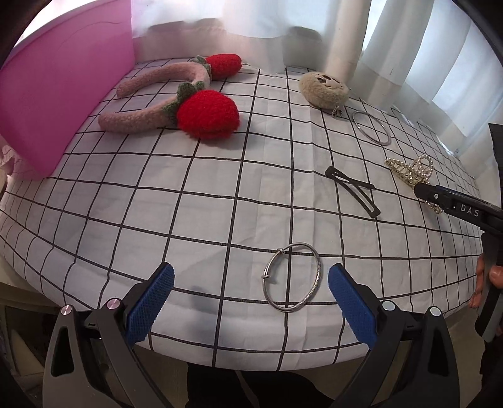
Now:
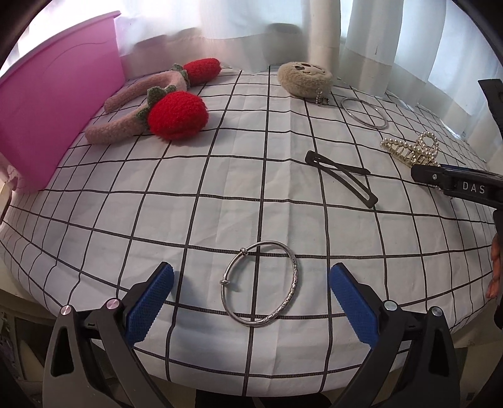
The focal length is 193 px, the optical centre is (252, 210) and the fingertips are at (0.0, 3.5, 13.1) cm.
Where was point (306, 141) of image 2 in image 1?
[325, 154]
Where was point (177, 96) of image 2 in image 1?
[211, 96]
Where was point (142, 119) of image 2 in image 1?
[169, 113]
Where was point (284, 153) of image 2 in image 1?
[307, 164]
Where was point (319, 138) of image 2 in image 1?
[335, 152]
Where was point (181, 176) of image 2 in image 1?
[217, 178]
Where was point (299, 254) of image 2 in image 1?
[321, 254]
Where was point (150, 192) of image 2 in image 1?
[186, 192]
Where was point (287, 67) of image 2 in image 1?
[310, 78]
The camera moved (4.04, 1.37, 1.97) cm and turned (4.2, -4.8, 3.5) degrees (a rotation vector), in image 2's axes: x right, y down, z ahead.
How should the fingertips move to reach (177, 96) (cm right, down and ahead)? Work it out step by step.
Same point in image 1: (211, 96)
Lens distortion: too large to triangulate
Depth ≈ 15.6 cm
Right of the camera ≈ -7.4 cm
Down from the camera ≈ -11.3 cm
Offset = (right, down, depth) − fingertips = (-7.4, -11.3, 15.6) − (0.0, 3.5, 13.1) = (-7.4, -14.8, 2.5) cm
Between the fingers? no
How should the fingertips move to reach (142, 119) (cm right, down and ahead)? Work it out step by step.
Same point in image 1: (169, 113)
Lens distortion: too large to triangulate
Depth ≈ 16.6 cm
Right of the camera ≈ -11.8 cm
Down from the camera ≈ -9.8 cm
Offset = (right, down, depth) − fingertips = (-11.8, -9.8, 16.6) − (0.0, 3.5, 13.1) = (-11.8, -13.3, 3.5) cm
Between the fingers? no
